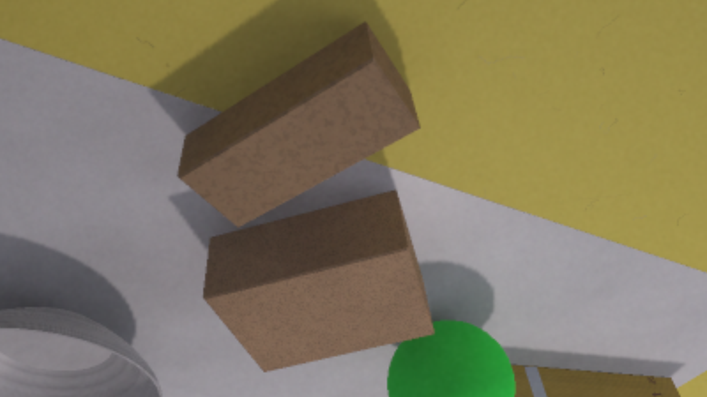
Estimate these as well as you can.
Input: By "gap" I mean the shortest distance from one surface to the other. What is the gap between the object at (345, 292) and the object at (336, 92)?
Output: About 22 millimeters.
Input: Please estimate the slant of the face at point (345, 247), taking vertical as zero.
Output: About 0°.
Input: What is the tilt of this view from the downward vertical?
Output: About 43°.
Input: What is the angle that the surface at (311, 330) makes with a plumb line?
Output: About 90°.
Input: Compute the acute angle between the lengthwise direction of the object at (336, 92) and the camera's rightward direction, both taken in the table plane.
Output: About 32°.
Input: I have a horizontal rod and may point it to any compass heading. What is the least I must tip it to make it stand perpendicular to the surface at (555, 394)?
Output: About 0°.
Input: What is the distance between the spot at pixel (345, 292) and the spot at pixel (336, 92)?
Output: About 87 millimeters.
